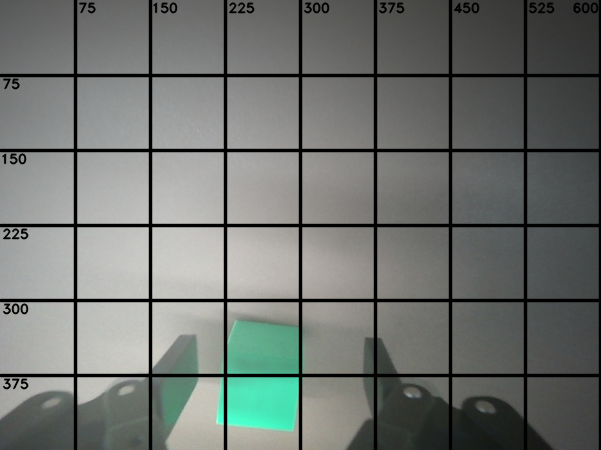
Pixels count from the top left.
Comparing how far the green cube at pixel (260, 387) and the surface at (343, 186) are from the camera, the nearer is the green cube at pixel (260, 387).
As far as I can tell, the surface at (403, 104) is 0.165 meters from the camera.
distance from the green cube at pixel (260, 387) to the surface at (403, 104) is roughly 0.138 meters
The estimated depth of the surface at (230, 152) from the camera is 0.167 meters.
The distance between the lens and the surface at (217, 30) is 0.158 meters.
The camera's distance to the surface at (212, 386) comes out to 0.188 meters.
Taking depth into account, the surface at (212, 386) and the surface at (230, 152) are 0.120 meters apart.
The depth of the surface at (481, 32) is 0.160 meters.
